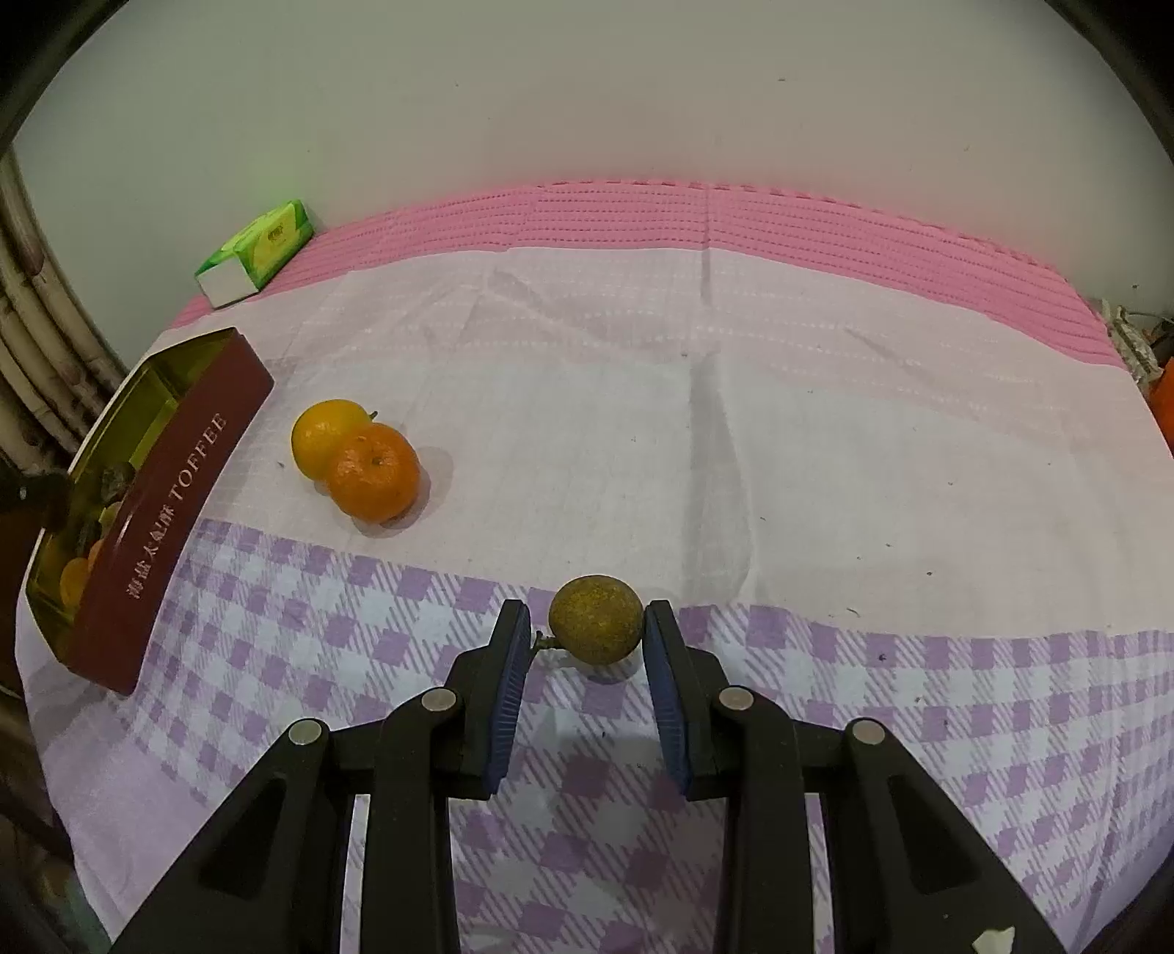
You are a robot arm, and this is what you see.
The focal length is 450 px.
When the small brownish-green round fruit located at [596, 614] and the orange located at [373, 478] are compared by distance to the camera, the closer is the small brownish-green round fruit.
